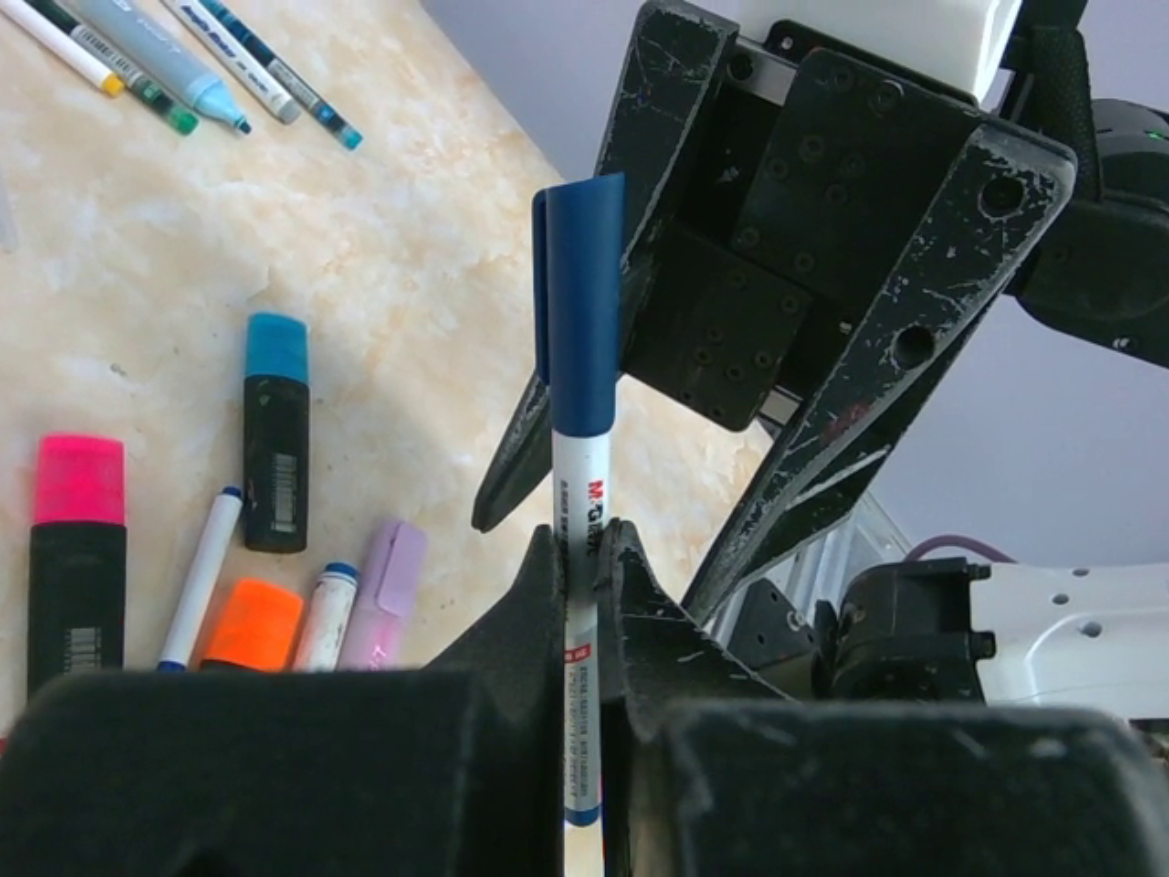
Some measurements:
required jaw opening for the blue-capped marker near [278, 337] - 25 millimetres
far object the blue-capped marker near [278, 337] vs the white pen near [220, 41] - the white pen
